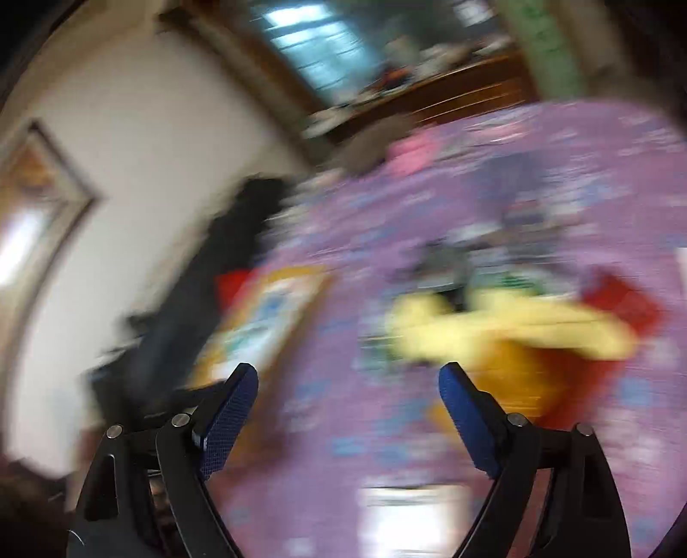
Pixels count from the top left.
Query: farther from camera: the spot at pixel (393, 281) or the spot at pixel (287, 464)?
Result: the spot at pixel (393, 281)
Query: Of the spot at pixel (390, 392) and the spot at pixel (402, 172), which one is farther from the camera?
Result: the spot at pixel (402, 172)
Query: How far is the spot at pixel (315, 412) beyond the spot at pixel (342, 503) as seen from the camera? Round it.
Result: 8 centimeters
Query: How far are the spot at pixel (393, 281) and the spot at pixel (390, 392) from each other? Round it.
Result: 12 centimeters
